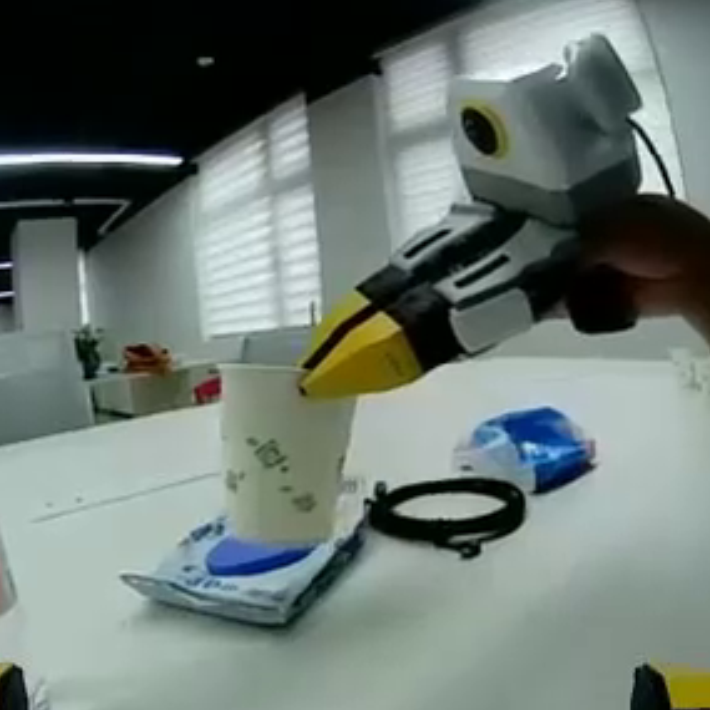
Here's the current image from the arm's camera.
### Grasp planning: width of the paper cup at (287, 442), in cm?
about 5.5 cm

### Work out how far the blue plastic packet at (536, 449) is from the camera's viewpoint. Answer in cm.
about 47.9 cm

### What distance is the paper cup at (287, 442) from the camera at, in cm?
about 22.6 cm

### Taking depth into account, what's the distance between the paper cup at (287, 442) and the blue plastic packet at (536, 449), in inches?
about 12.9 in

